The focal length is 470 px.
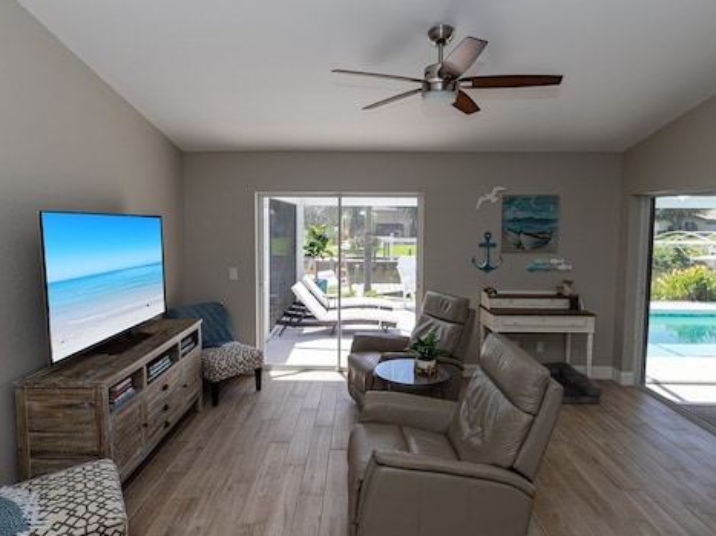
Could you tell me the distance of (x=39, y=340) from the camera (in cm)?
284

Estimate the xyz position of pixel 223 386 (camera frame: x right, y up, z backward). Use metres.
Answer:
(-1.36, -1.19, -4.74)

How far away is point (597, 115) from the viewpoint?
4.01m

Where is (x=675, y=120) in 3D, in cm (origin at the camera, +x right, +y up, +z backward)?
(276, 129, -405)

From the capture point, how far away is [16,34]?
8.22 ft

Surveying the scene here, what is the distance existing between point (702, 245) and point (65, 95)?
16.2 ft

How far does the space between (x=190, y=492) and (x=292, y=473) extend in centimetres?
63

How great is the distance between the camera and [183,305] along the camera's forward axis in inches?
203

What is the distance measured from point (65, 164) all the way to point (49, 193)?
0.85ft

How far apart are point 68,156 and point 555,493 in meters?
3.78

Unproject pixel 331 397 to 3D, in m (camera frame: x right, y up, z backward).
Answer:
(-0.25, -1.23, -4.51)

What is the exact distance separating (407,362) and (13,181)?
2952 millimetres

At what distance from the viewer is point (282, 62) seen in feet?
10.4

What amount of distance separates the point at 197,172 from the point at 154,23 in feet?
8.06

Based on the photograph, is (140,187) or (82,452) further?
(140,187)

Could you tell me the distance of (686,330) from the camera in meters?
4.28

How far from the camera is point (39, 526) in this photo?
195cm

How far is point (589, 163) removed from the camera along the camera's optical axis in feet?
16.4

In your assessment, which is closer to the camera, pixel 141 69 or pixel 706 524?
pixel 706 524

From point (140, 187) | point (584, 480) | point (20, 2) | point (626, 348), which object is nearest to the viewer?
point (20, 2)

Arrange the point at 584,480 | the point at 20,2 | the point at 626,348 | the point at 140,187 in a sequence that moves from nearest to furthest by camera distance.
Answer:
1. the point at 20,2
2. the point at 584,480
3. the point at 140,187
4. the point at 626,348

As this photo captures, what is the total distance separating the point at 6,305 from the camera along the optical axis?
2.57m

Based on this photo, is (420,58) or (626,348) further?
(626,348)
